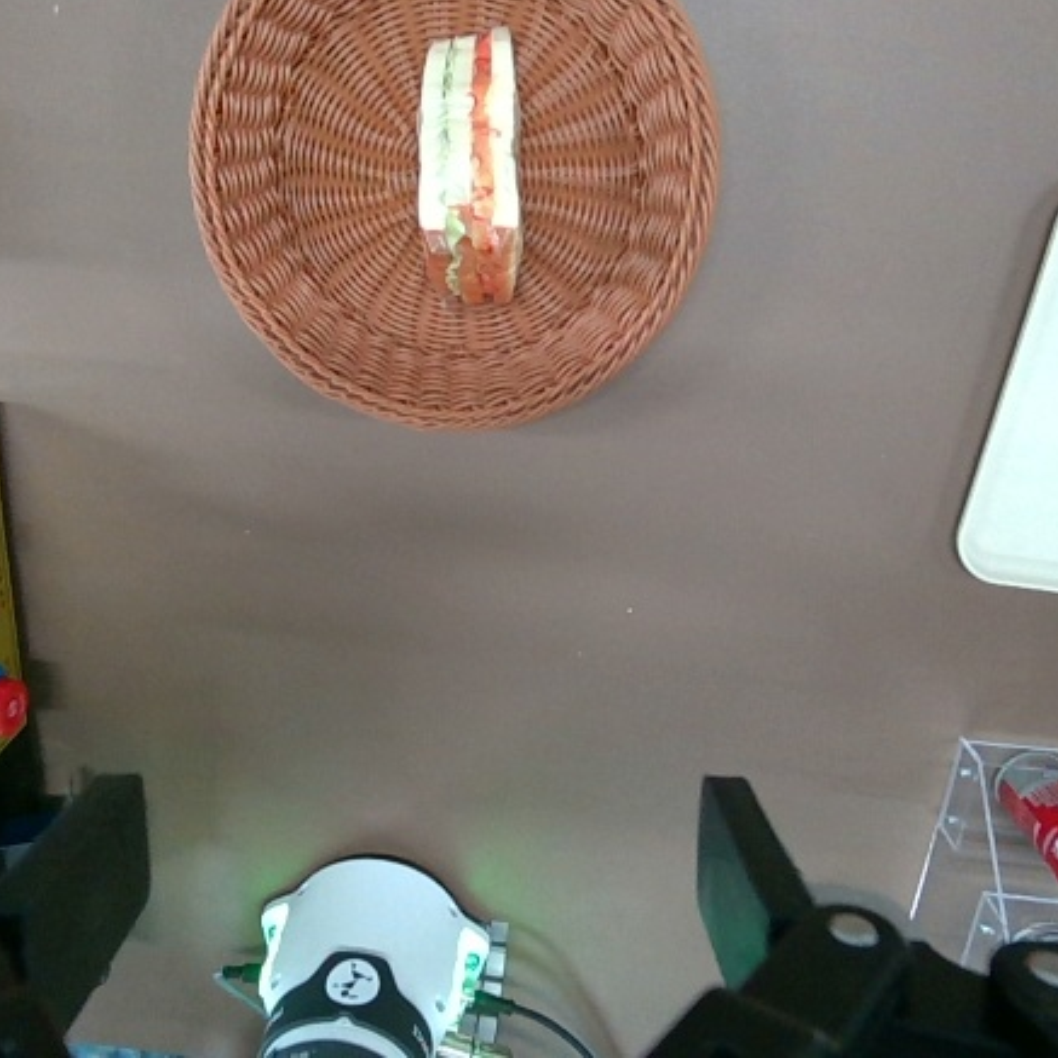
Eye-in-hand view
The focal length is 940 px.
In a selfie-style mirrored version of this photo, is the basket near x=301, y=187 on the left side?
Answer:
no
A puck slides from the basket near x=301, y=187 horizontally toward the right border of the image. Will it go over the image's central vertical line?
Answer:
yes
